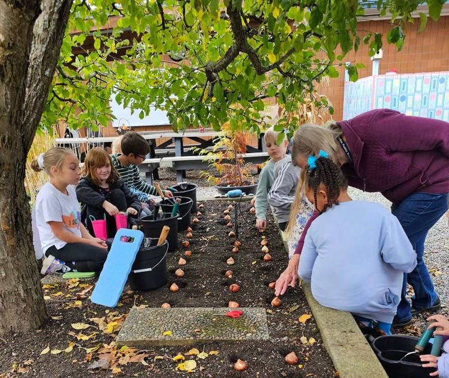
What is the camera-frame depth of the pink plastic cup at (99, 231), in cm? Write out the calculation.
Opposite edges: (101, 219), (101, 239)
Physical span across the line of sight ≈ 19.3 cm
Apparent span = 239 − 219 = 20 px
Focal length ≈ 360 px
Distance = focal length × physical span ÷ apparent span = 360 × 19.3 ÷ 20 = 347.4 cm
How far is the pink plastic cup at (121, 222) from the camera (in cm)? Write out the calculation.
Opposite edges: (121, 212), (121, 228)
Physical span across the line of sight ≈ 15.5 cm
Apparent span = 228 − 212 = 16 px
Distance = focal length × physical span ÷ apparent span = 360 × 15.5 ÷ 16 = 348.8 cm
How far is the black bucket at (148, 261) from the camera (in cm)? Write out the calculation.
Opposite edges: (146, 237), (146, 291)
Physical span across the line of sight ≈ 38.1 cm
Apparent span = 291 − 237 = 54 px
Distance = focal length × physical span ÷ apparent span = 360 × 38.1 ÷ 54 = 254.0 cm
